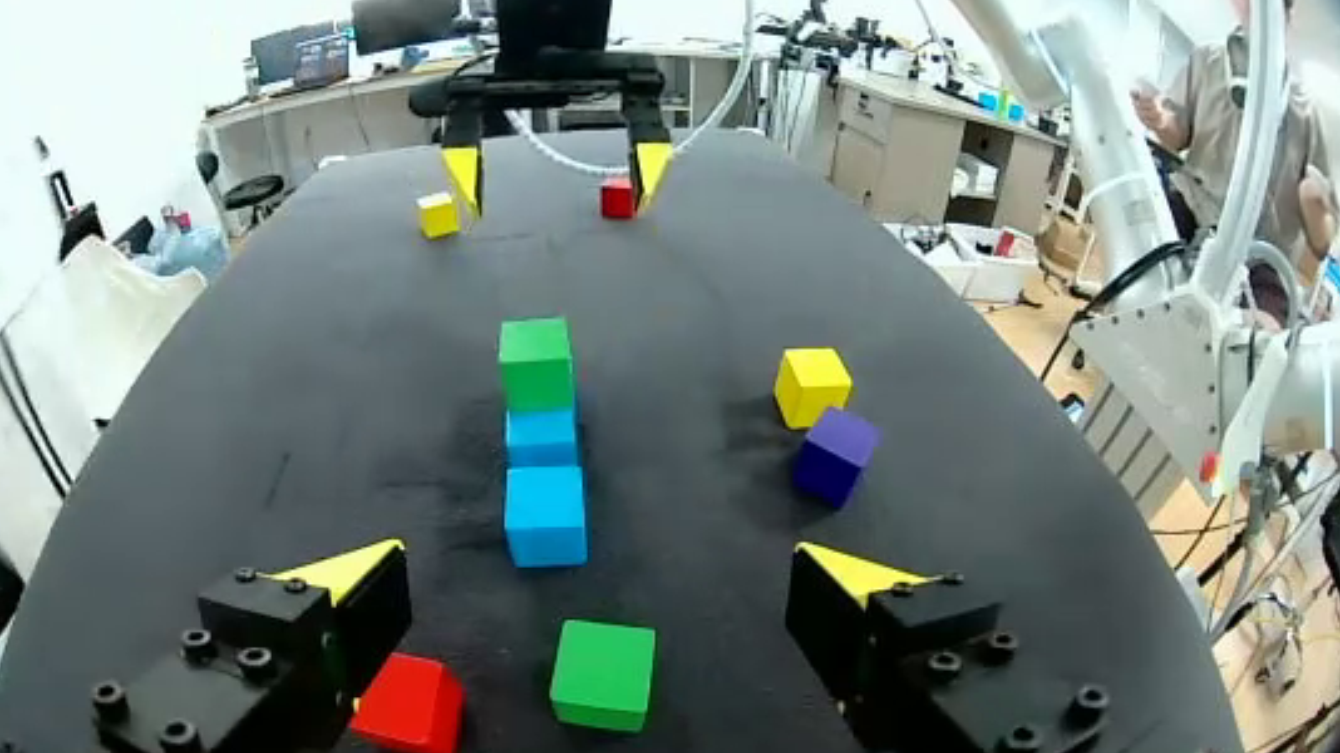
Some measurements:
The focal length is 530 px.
If the red cube seen at x=407, y=711 were picked up and set down right beside the purple cube seen at x=836, y=448, would it have moved mostly toward the camera or away from the camera?
a. toward the camera
b. away from the camera
Answer:
b.
From the camera's viewpoint, on which side of the yellow cube seen at x=814, y=382 is the blue cube seen at x=548, y=533 not located: right or left?
a. right
b. left
Answer:
a.
Cutting a taut straight cable from the camera to each object, which object, the yellow cube seen at x=814, y=382 or the red cube seen at x=407, y=711, gets the shorter cable?
a. the red cube
b. the yellow cube
Answer:
a.
If the yellow cube seen at x=814, y=382's image x-coordinate (increasing rightward) were mistakenly reported using the blue cube seen at x=548, y=533's, would the value be too large or too small?
a. too large
b. too small
Answer:
b.
If the camera's view of one object were obstructed by the other after lining them up, which would be doing the obstructing, the yellow cube seen at x=814, y=382 or the green cube seen at x=603, y=658?
a. the yellow cube
b. the green cube
Answer:
b.
From the camera's viewpoint, would 'go left of the red cube seen at x=407, y=711' be a good hint for finding the purple cube seen at x=836, y=448?
a. no
b. yes
Answer:
a.
